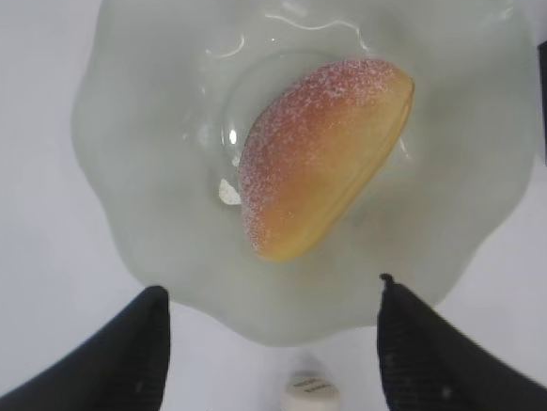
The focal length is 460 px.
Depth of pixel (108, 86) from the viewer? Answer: 22.1 centimeters
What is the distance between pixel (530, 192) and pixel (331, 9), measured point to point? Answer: 15.4 centimeters
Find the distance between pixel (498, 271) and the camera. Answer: 27.4 centimeters
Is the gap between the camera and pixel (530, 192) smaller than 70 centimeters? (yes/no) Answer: Yes
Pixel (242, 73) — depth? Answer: 26.4 centimeters
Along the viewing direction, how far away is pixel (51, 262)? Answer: 27.5 centimeters
